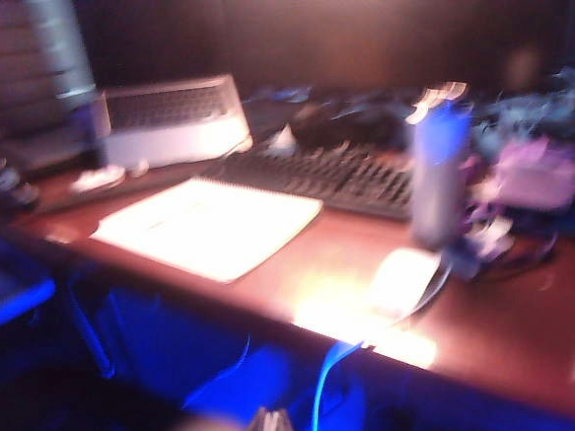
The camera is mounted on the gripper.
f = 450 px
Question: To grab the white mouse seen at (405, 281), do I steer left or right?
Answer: right

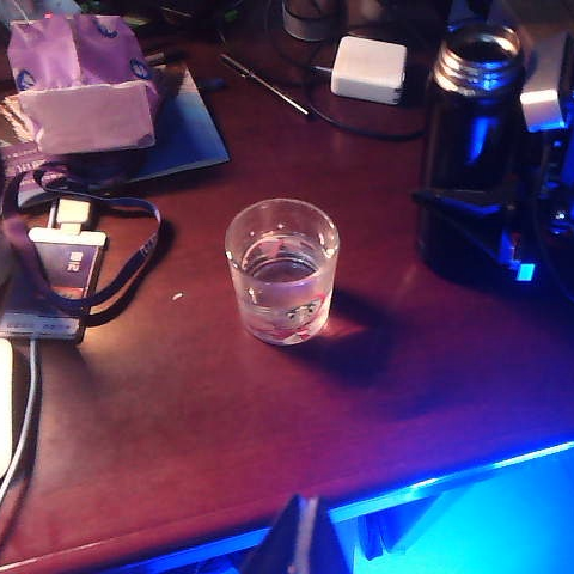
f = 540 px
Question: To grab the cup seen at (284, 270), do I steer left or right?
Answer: left

